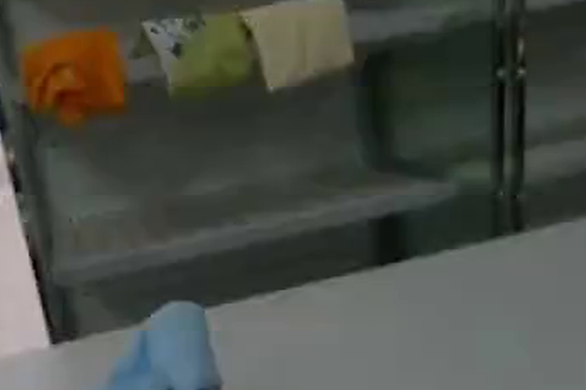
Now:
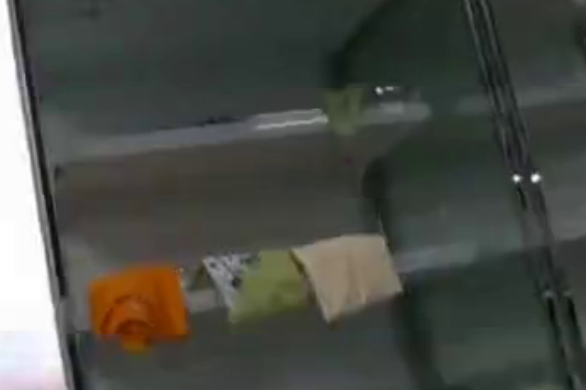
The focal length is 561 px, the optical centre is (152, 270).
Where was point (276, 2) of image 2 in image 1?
out of view
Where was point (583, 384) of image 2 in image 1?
[512, 162]
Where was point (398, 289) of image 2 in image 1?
[350, 59]
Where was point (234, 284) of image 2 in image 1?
[175, 51]
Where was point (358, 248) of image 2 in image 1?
[312, 12]
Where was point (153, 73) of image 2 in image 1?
out of view
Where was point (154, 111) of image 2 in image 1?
out of view
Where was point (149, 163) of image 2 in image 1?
out of view
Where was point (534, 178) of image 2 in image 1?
out of view
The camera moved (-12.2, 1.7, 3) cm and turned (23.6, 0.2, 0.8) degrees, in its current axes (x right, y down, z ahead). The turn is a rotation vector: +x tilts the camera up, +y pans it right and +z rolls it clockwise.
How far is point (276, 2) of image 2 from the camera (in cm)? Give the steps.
Same point in image 1: out of view, so can't triangulate
Depth: about 148.6 cm
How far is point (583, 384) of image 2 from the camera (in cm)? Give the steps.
Same point in image 1: (512, 162)
Lens distortion: small
Corrected for the turn = (512, 162) rotated by (-23.6, -0.2, -0.8) degrees = (511, 391)
Parallax in x = 511 - 583 = -72 px
Pixels from centre = 511 - 152 = 359 px
Depth = (focal length * move right - pixels from centre * move ahead) / parallax = (561 * (-12.2) - 359 * 3) / (-72) = (-6844.2 - 1077) / (-72) = -7921.2 / (-72) = 110.0 cm
